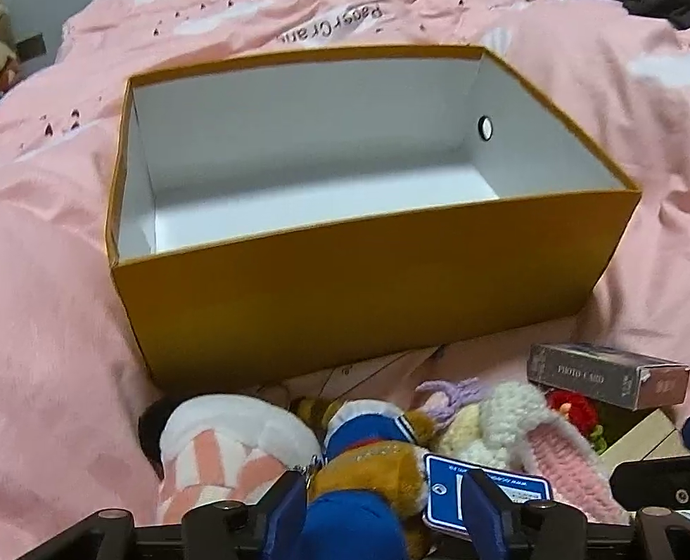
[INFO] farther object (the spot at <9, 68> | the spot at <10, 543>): the spot at <9, 68>
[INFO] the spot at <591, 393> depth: 27.0 centimeters
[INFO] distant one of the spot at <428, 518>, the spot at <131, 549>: the spot at <428, 518>
